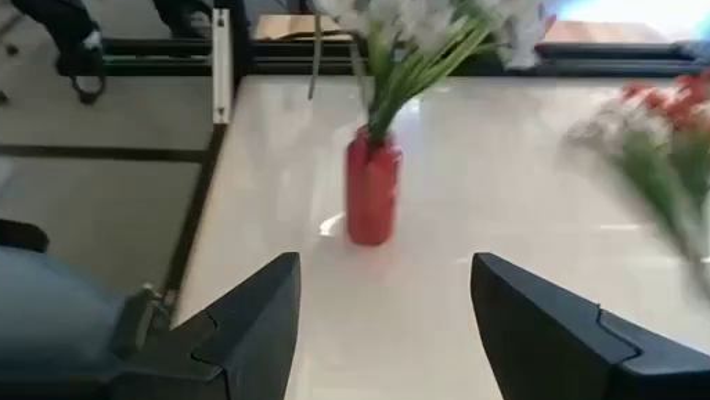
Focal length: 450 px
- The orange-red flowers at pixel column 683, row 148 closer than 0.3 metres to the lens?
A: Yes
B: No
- B
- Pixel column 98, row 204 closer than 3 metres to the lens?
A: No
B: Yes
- B
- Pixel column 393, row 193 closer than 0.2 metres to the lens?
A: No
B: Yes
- A
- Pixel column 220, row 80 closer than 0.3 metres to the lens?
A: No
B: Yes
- A
